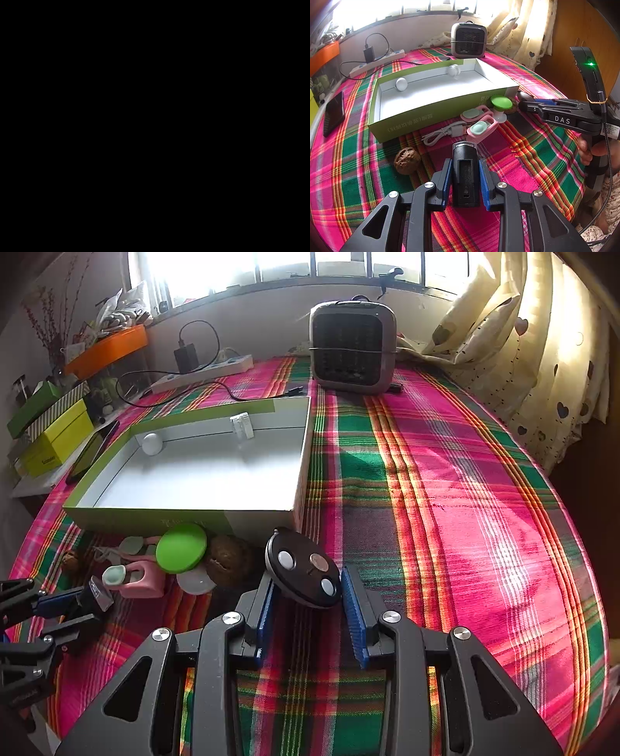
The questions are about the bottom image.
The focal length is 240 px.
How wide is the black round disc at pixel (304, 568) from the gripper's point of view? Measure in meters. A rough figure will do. The physical width of the black round disc at pixel (304, 568) comes out to 0.04 m.
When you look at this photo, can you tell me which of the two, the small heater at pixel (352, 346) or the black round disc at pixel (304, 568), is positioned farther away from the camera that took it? Of the small heater at pixel (352, 346) and the black round disc at pixel (304, 568), the more remote from the camera is the small heater.
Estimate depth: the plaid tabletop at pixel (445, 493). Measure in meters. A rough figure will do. The range from the camera to the plaid tabletop at pixel (445, 493) is 0.17 m.
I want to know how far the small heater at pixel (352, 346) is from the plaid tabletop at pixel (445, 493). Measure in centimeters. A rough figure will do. Going straight from the small heater at pixel (352, 346) to the plaid tabletop at pixel (445, 493) covers 21 cm.
